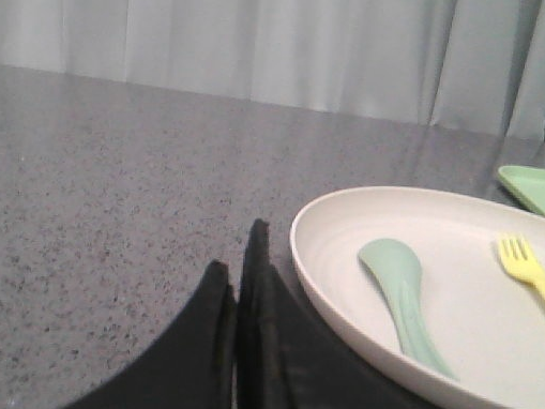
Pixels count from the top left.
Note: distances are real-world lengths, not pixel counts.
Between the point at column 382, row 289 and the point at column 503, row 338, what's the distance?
Approx. 6.6 cm
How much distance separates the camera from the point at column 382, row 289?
Approx. 31.3 cm
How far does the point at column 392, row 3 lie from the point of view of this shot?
Approx. 69.5 cm
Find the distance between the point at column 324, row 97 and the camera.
Approx. 74.8 cm
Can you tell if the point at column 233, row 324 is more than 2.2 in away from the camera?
Yes
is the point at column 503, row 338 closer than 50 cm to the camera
Yes
